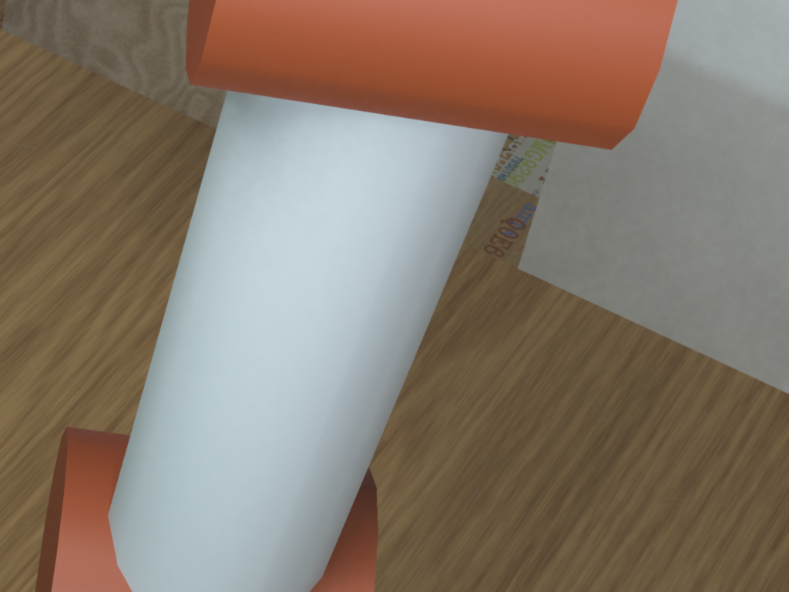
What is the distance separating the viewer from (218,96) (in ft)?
8.442

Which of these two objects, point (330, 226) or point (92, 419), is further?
point (92, 419)

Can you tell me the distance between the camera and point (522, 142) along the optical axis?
3.089m

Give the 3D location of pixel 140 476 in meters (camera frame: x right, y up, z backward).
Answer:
(-0.074, -0.052, -0.879)

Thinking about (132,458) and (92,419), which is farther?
(92,419)

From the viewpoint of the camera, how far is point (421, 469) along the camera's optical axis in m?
1.302

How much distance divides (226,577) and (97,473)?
0.069 m

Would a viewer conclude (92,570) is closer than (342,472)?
No

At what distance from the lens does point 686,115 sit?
1943mm

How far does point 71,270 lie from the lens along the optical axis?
1.355m

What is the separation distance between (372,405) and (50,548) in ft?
0.582

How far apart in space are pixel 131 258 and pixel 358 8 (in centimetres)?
73.0

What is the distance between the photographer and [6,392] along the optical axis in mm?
1283

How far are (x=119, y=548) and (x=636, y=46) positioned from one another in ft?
1.045

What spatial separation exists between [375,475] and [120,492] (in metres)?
0.393

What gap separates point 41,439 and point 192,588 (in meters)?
0.377

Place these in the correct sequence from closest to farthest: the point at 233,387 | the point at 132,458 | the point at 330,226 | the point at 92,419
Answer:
the point at 330,226
the point at 233,387
the point at 132,458
the point at 92,419

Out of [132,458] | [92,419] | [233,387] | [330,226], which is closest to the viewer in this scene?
[330,226]

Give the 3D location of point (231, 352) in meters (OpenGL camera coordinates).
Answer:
(-0.043, -0.015, -0.795)

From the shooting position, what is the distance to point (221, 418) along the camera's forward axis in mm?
821

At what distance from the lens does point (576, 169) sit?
6.564ft

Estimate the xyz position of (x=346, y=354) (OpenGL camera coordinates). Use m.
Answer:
(-0.012, -0.015, -0.784)

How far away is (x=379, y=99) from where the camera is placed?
678 millimetres
